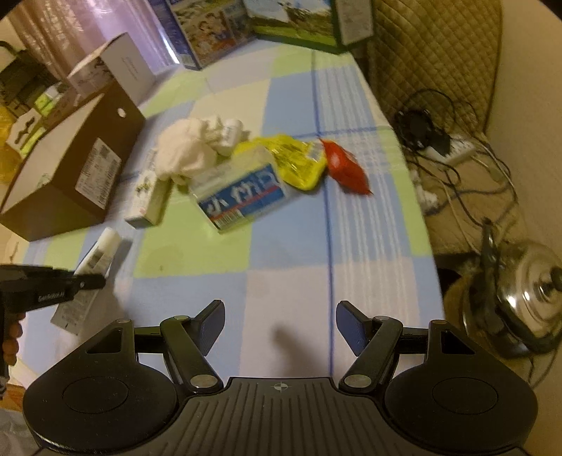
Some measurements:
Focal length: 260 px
[INFO] the blue label located at (246, 196) real-world length: 76 millimeters.
[INFO] more distant of the power strip / the box located at (63, 187): The power strip.
[INFO] camera range to the blue label located at (246, 196): 245 millimeters.
